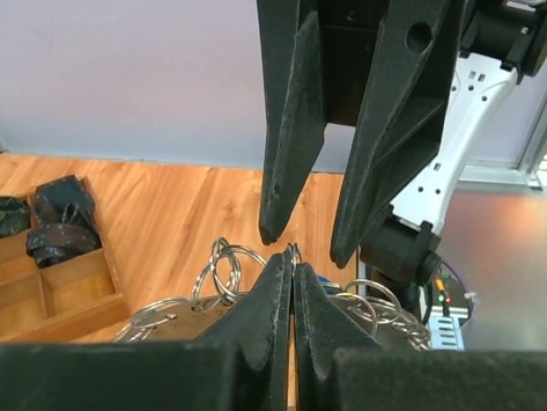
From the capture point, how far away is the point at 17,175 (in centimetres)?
81.3

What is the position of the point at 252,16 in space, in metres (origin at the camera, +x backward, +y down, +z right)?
(-0.685, -0.284, -0.031)

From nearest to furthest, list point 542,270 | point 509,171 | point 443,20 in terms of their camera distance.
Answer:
1. point 443,20
2. point 542,270
3. point 509,171

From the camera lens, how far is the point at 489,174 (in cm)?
77.2

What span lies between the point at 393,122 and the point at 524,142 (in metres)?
0.72

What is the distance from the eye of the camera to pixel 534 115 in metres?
0.72

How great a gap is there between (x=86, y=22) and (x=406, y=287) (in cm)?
62.9

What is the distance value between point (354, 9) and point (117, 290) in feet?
1.60

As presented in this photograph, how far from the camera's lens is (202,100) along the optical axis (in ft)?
2.60

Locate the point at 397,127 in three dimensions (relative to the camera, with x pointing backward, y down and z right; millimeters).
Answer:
(-167, -29, 46)

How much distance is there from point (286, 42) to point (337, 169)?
70.1 centimetres

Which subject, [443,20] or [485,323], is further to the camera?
[485,323]

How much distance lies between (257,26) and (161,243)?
14.20 inches

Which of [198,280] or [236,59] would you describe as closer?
[198,280]

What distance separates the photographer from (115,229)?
0.71 m

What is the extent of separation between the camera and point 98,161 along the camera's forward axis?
0.83 m

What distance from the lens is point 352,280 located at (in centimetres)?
62.3

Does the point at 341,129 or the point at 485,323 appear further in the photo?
the point at 341,129

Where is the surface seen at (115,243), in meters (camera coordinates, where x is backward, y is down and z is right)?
(-0.688, 0.058, -0.238)

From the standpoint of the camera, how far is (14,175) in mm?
813

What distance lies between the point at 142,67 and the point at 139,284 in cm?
36.7

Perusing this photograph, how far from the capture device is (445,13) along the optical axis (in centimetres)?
14.3

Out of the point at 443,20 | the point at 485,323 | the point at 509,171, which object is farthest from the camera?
the point at 509,171
